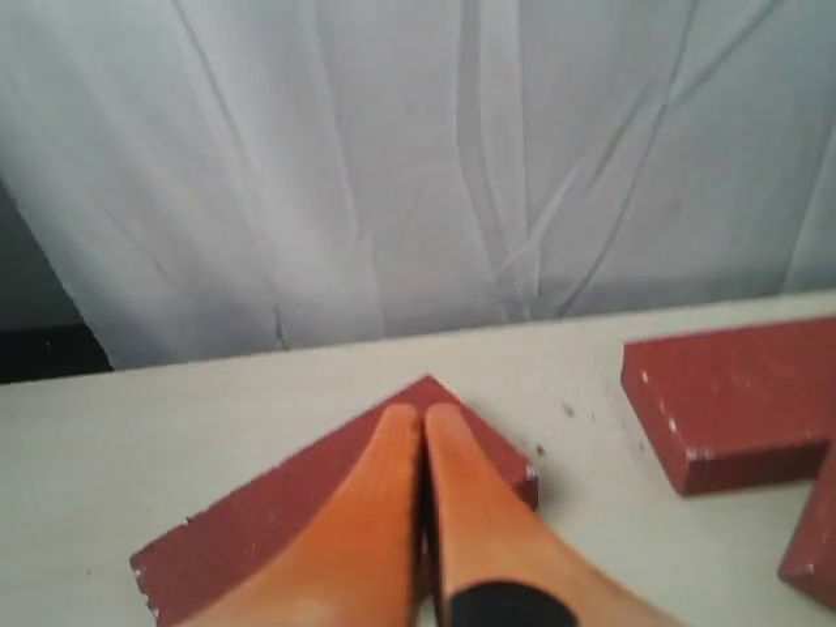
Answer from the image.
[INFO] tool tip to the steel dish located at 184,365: Not found
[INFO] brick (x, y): 263,529
